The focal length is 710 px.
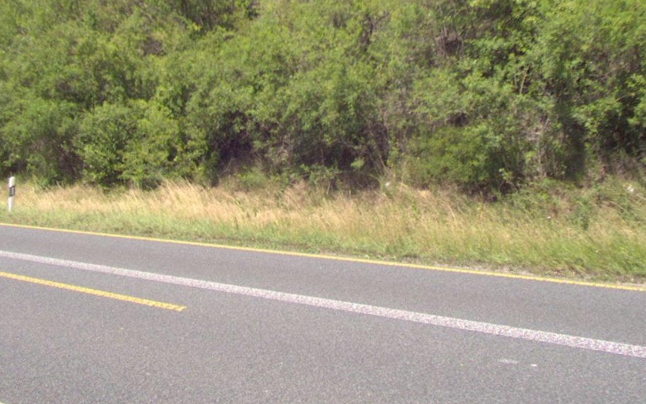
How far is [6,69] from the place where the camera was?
22.2 m

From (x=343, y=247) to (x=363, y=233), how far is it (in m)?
0.59

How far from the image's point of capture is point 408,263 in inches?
382

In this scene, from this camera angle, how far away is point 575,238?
9830 mm

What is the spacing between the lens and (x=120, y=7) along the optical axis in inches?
887

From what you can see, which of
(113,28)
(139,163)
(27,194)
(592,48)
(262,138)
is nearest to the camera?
(592,48)

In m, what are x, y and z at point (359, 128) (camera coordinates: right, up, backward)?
(0.70, 1.44, -14.45)

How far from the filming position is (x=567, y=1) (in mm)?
13781

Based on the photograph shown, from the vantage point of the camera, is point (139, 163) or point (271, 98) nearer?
point (271, 98)

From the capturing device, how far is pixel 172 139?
17993mm

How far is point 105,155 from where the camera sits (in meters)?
18.6

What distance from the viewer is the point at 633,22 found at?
11.9 metres

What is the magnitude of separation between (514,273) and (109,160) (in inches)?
498

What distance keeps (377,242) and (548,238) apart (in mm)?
2439

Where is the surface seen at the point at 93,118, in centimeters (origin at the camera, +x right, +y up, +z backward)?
(-628, 220, -1882)

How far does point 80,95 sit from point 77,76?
1.74 meters

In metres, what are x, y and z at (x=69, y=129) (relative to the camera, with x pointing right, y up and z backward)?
(-7.22, 1.99, -19.54)

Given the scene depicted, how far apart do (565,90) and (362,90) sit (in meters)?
3.80

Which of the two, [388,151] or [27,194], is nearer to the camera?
[388,151]

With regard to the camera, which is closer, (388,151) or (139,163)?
(388,151)

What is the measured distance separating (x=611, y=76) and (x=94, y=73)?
14.7 meters

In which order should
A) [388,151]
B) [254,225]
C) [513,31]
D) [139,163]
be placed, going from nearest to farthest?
[254,225] < [513,31] < [388,151] < [139,163]

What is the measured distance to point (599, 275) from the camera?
8973mm
